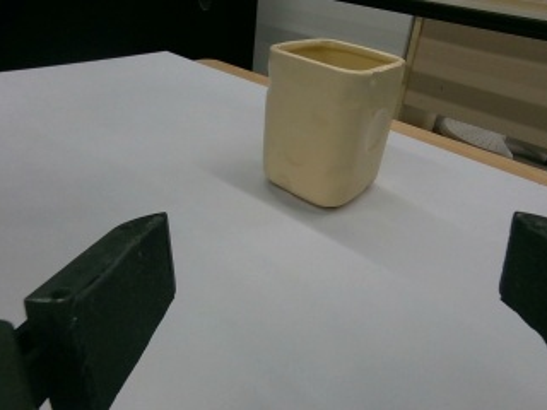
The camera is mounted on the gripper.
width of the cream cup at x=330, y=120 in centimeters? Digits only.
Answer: 9.6
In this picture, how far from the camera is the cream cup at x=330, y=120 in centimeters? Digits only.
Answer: 24.7
